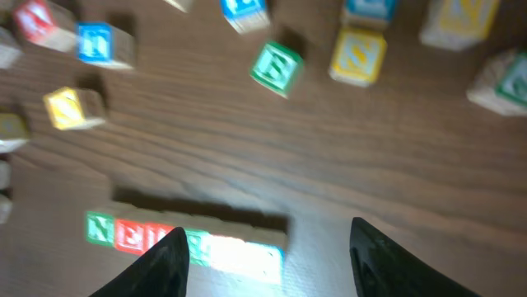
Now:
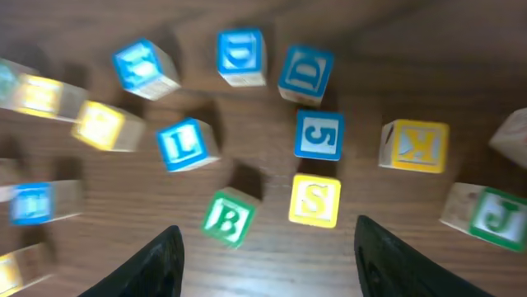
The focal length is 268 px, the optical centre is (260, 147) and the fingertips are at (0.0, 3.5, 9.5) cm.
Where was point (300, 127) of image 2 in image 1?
out of view
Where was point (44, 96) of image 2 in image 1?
out of view
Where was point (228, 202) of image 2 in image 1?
[278, 51]
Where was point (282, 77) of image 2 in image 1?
out of view
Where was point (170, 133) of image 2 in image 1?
out of view
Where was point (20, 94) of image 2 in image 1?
out of view
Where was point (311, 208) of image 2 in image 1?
[354, 62]
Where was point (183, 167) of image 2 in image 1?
[240, 17]
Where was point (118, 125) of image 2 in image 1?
out of view
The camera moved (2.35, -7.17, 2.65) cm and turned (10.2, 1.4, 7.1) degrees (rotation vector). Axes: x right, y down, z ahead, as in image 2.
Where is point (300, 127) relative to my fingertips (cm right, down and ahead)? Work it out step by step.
Match in image 1: out of view, so can't triangulate
Depth by eye ≈ 17.4 cm
Right of the camera = (x − centre x) × depth / focal length = (300 − 260) × 17.4 / 268 = 2.6 cm
Down from the camera = (y − centre y) × depth / focal length = (127 − 147) × 17.4 / 268 = -1.3 cm
Offset = (right, down, depth) − fingertips = (2.6, -1.3, 17.4) − (0.0, 3.5, 9.5) = (2.6, -4.8, 7.9) cm
Between the fingers? no
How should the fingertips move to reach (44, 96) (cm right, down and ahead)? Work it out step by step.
Match in image 1: out of view, so can't triangulate
Depth by eye ≈ 20.6 cm
Right of the camera ≈ -16.8 cm
Down from the camera ≈ -3.9 cm
Offset = (right, down, depth) − fingertips = (-16.8, -3.9, 20.6) − (0.0, 3.5, 9.5) = (-16.8, -7.4, 11.1) cm
Between the fingers? no
